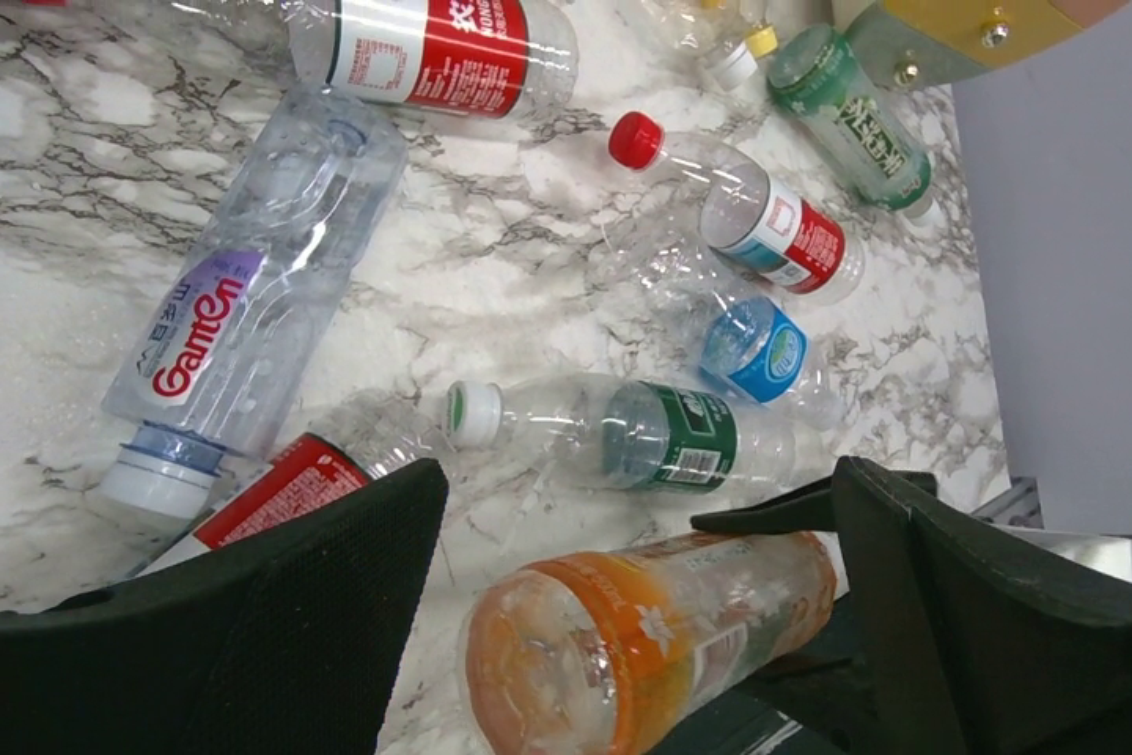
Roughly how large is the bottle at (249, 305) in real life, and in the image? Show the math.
Real size ≈ 18.6 cm
Edges: (142, 507), (359, 102)
Size in pixels = √((359 - 142)² + (507 - 102)²) = 459 px
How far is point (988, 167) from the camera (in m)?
0.837
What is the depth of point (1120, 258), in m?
0.751
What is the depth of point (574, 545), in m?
0.401
